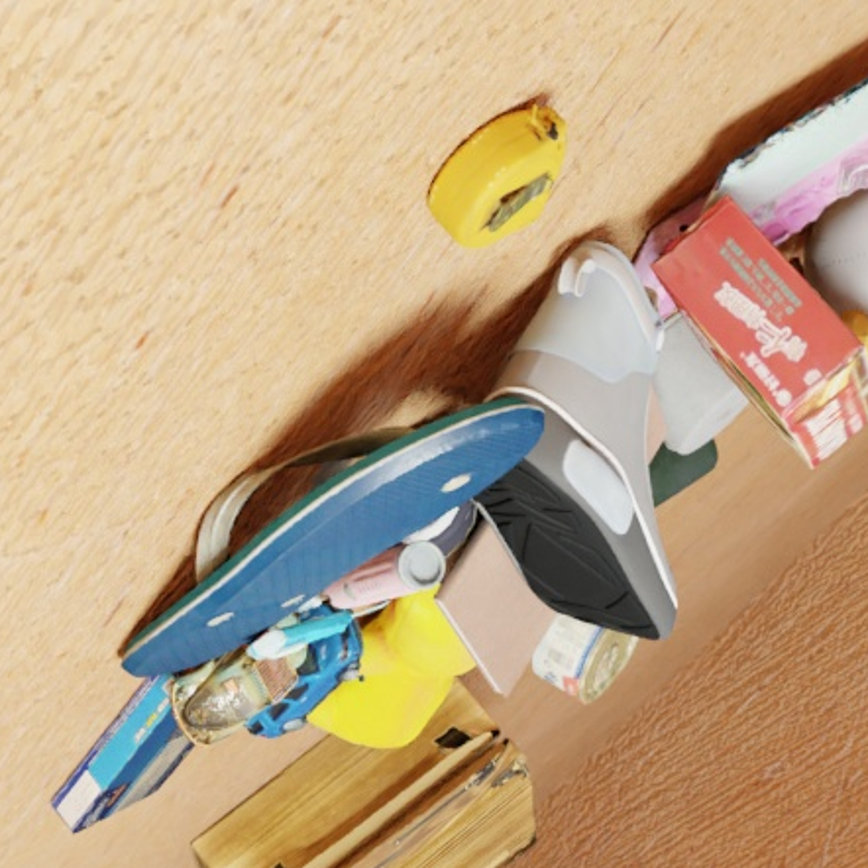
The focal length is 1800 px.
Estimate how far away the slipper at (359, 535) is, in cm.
91.1
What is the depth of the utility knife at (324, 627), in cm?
105.9
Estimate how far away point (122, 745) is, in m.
1.09
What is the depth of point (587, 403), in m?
0.97
